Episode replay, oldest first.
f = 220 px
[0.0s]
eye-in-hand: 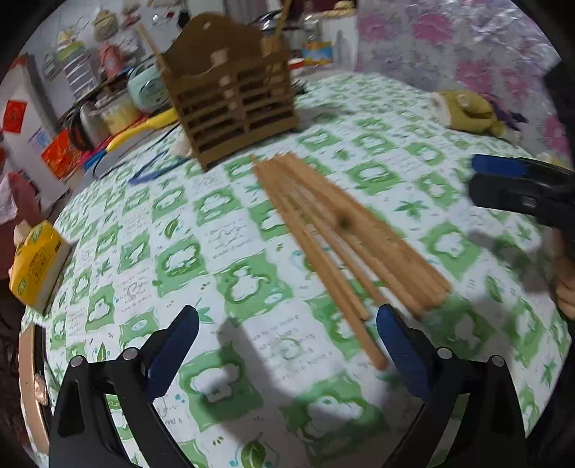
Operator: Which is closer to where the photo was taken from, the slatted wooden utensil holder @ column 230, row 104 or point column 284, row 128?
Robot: slatted wooden utensil holder @ column 230, row 104
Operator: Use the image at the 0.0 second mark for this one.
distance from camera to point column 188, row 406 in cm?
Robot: 9.4
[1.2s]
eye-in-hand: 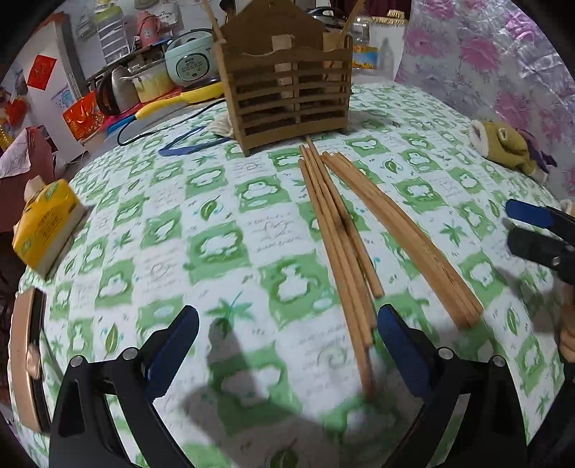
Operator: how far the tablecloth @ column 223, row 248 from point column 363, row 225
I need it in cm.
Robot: 10.6
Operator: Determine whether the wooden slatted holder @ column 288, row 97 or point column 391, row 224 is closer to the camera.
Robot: point column 391, row 224
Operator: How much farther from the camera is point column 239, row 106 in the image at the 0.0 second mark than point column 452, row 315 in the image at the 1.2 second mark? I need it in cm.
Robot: 10.0
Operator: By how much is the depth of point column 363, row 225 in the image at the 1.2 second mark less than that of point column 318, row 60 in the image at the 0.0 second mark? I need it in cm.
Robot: 39.6
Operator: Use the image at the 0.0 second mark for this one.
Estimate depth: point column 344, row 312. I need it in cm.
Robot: 12.1
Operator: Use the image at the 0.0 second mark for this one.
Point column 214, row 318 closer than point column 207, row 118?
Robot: Yep.
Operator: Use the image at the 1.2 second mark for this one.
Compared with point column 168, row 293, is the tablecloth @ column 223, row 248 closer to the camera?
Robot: Nope.
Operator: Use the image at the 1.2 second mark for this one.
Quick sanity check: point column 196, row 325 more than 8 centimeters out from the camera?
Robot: Yep.
